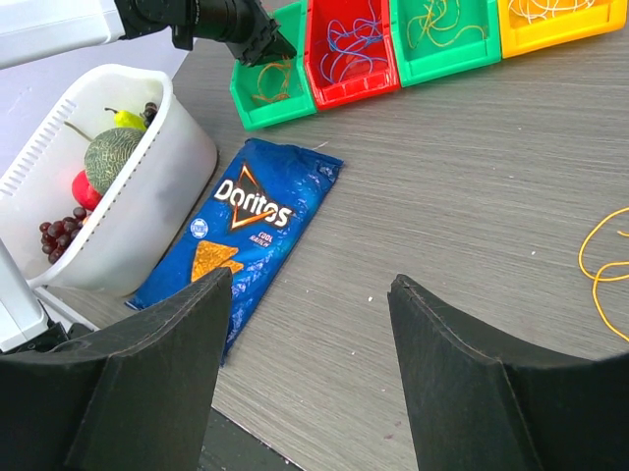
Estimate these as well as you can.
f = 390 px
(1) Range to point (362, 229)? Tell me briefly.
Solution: Its depth is about 47.1 cm.
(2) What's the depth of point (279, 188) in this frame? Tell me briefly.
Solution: The camera is 50.7 cm from point (279, 188).
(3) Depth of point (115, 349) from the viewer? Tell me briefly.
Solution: It's roughly 7.4 cm from the lens.
